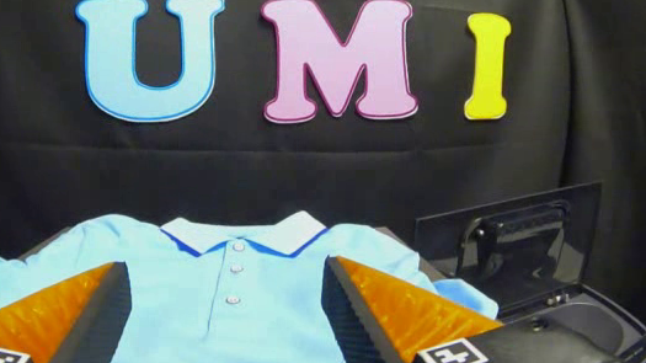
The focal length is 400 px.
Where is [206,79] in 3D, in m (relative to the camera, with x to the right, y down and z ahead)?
(-0.240, -0.240, 0.783)

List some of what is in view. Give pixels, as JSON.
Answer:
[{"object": "light blue polo shirt", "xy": [224, 340]}, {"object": "washing machine", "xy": [599, 327]}]

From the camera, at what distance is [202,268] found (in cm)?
30.7

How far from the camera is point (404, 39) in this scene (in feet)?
2.919

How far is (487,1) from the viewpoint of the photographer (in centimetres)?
93.8

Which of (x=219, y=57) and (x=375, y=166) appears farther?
(x=375, y=166)

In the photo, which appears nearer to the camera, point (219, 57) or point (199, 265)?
point (199, 265)

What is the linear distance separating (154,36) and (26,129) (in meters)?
0.374

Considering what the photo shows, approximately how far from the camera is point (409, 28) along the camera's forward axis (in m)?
0.888

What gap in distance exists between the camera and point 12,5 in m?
0.604

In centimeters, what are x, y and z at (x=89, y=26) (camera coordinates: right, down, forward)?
(-48.2, -35.9, 67.5)

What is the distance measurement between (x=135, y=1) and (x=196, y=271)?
27.69 inches

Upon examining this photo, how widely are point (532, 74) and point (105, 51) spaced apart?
111.4 cm

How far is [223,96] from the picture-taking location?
0.805 metres

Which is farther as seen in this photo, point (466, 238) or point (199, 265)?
point (466, 238)

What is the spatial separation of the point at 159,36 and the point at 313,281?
2.269 feet

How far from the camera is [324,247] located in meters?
0.354

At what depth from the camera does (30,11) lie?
2.041 ft
